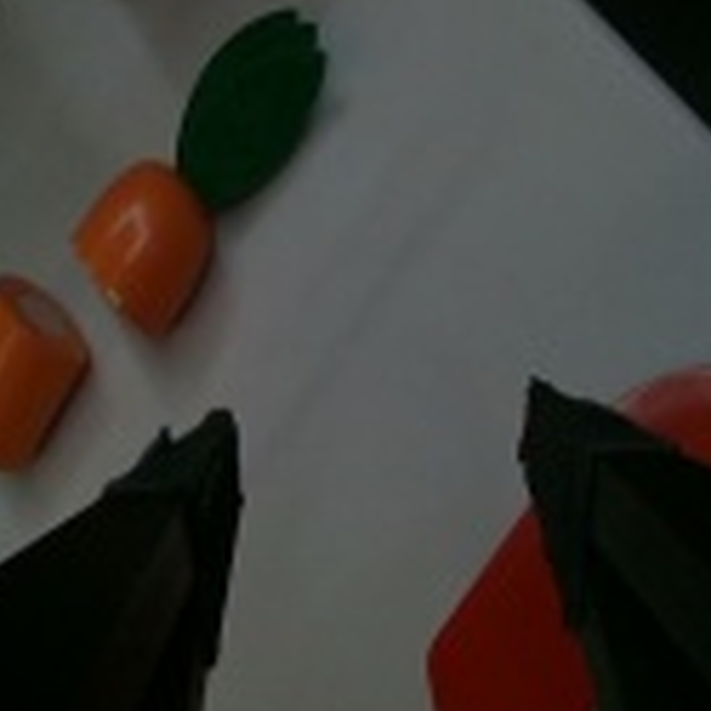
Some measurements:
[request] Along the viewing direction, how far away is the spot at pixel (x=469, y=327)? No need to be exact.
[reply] approx. 11 inches
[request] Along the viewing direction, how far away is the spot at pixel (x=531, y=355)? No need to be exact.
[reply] approx. 10 inches
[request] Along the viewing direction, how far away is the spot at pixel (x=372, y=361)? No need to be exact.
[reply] approx. 11 inches
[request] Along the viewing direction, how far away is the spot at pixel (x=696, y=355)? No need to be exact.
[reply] approx. 10 inches
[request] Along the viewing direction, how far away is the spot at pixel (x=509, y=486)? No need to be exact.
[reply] approx. 10 inches
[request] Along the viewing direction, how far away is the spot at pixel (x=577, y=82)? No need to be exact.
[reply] approx. 11 inches
